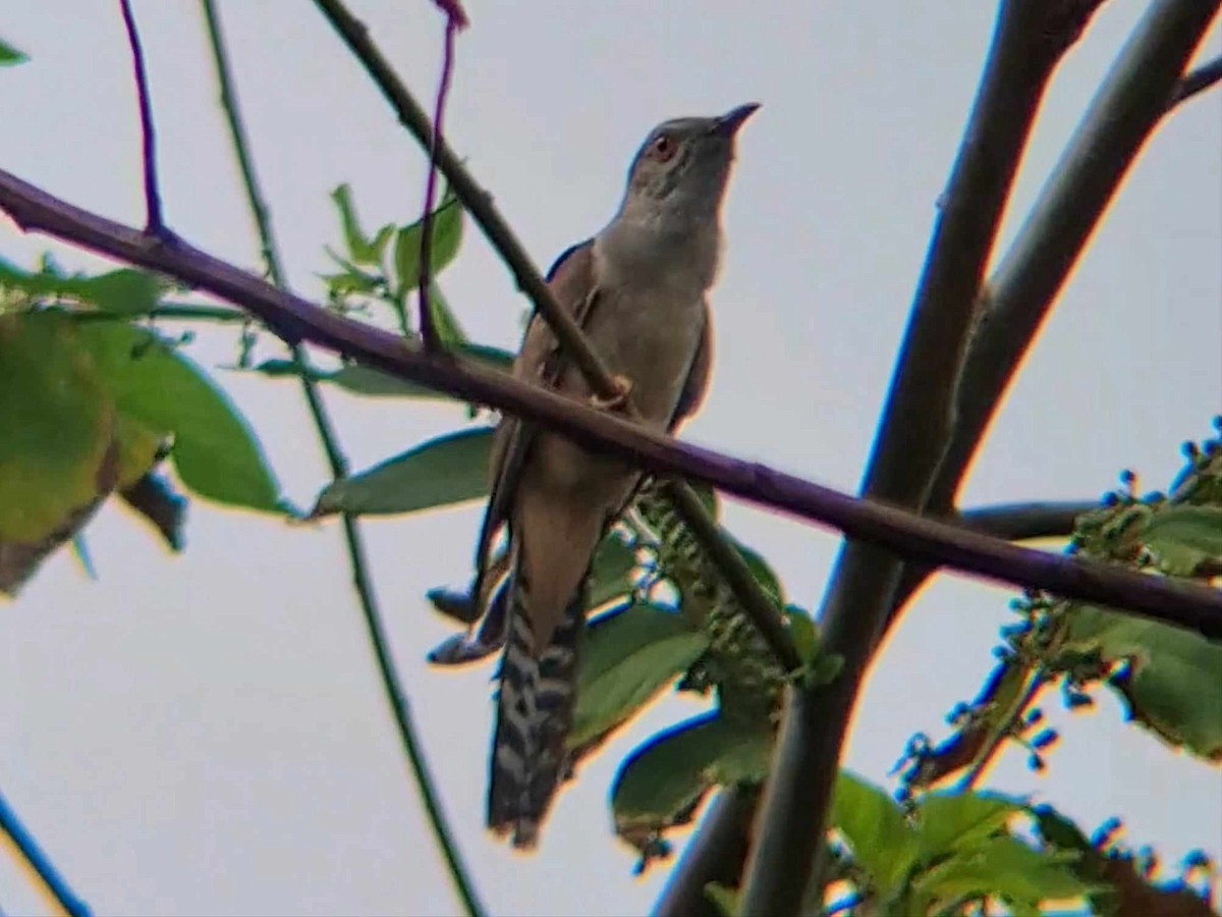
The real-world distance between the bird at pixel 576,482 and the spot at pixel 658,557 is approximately 25.9 cm.
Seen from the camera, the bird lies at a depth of 86.2 cm.
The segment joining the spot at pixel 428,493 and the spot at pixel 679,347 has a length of 29.9 cm.
